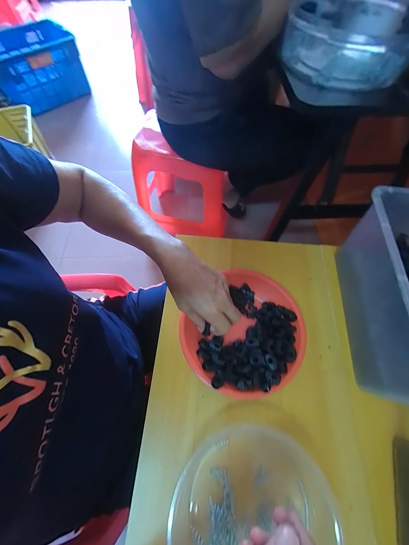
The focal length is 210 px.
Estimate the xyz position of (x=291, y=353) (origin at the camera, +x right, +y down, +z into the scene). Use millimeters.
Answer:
(132, 122, 320)

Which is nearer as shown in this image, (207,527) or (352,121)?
(207,527)

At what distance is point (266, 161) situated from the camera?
2.162ft

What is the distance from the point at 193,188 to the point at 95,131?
41.10 inches

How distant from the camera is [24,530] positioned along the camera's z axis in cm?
25.9

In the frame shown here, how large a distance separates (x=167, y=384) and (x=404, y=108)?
538 mm

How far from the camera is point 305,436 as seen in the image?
11.52 inches

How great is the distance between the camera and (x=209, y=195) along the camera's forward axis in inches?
31.16

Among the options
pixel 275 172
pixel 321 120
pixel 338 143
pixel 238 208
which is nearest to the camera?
pixel 321 120

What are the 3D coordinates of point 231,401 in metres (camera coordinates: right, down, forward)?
(0.041, 0.193, 0.314)

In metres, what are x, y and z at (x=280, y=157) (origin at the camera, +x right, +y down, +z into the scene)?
(0.227, -0.342, 0.628)

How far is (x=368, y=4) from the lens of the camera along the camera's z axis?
422 mm

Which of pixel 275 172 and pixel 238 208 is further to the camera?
pixel 238 208

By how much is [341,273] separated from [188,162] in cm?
53.3

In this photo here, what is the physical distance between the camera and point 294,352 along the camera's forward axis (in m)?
0.321

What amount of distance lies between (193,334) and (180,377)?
0.230 feet

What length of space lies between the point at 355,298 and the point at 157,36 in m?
0.629

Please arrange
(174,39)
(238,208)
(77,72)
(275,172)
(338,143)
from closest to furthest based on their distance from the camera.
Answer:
(174,39)
(338,143)
(275,172)
(238,208)
(77,72)

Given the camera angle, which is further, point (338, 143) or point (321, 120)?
point (338, 143)

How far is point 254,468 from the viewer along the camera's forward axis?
0.286 meters

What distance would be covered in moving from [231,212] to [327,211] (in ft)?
1.587

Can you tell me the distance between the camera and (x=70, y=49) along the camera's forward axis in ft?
4.432

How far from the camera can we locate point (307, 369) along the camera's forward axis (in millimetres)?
337
